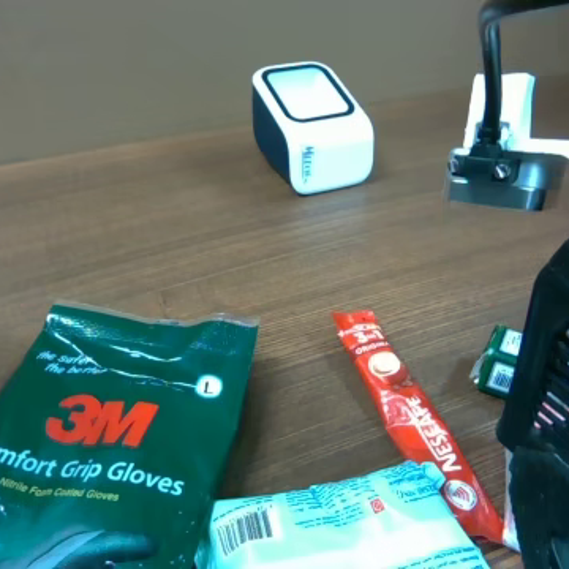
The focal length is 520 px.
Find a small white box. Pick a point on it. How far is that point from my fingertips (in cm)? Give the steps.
Where the fingertips would meet: at (245, 467), depth ~ 9.5 cm
Small white box: at (313, 127), depth ~ 46.2 cm
Forward = object depth - fingertip depth = 46.2 - 9.5 = 36.7 cm
Right of the fingertips ~ 5.8 cm
Down from the fingertips ~ -17.6 cm
Distance = sqrt(forward**2 + right**2 + down**2) = sqrt(36.7**2 + 5.8**2 + (-17.6)**2) = 41.1 cm
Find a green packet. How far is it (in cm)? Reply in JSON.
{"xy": [101, 441], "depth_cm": 25.3}
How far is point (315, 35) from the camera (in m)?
0.596
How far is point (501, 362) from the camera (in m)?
0.285
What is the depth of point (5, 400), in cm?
27.9
